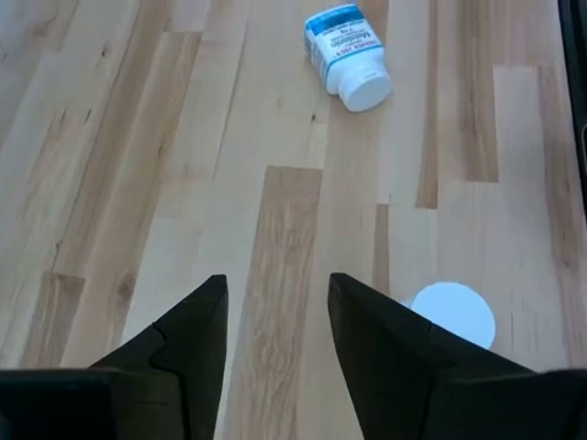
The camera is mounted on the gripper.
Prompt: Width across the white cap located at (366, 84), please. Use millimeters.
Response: Roughly 39 millimeters

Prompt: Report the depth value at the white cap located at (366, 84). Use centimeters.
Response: Roughly 30.8 centimeters

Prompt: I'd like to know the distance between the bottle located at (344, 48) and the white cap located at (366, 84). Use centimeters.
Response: Roughly 3.6 centimeters

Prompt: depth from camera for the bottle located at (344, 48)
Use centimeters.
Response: Roughly 31.5 centimeters

